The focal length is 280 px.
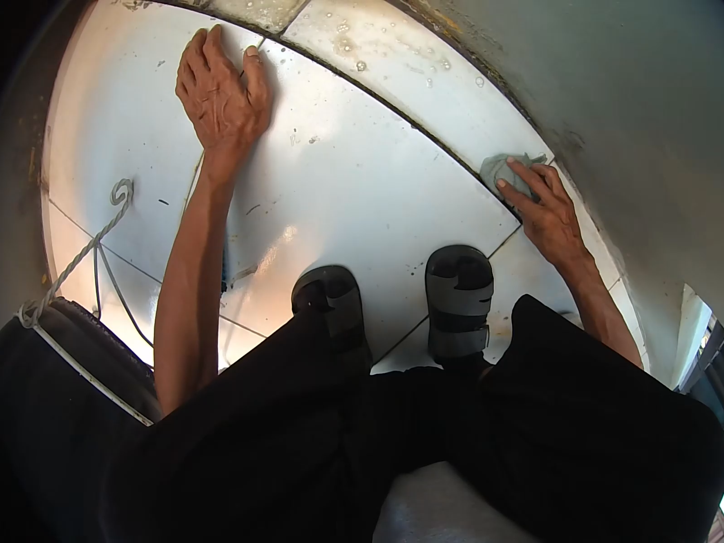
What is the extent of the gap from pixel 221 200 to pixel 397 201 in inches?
7.82

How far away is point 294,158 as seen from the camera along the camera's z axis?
29.1 cm

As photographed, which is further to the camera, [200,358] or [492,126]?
[492,126]

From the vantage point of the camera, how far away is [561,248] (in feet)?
0.91

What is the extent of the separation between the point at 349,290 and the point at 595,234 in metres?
0.47

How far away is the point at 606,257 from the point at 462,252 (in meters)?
0.38

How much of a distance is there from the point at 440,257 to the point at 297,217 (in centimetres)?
18.9

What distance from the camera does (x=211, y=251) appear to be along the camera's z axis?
0.748 feet

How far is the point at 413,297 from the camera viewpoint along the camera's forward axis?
410 millimetres

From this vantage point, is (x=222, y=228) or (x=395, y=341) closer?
(x=222, y=228)

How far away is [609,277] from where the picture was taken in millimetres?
448

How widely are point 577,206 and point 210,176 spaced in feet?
1.71

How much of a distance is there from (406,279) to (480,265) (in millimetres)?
105

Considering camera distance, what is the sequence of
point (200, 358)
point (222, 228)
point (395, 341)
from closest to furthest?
point (200, 358), point (222, 228), point (395, 341)

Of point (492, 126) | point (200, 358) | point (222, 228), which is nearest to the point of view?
point (200, 358)

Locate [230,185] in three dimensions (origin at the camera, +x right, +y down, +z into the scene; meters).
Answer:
(-0.131, -0.085, 0.246)

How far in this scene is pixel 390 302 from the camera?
417 mm

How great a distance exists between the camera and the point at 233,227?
1.108ft

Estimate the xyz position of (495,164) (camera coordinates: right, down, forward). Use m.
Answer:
(0.169, -0.141, 0.312)

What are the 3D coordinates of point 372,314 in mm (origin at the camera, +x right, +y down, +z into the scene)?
(16, 66, 430)

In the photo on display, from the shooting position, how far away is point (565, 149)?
0.28 metres

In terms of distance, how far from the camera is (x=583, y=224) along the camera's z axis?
0.38 metres
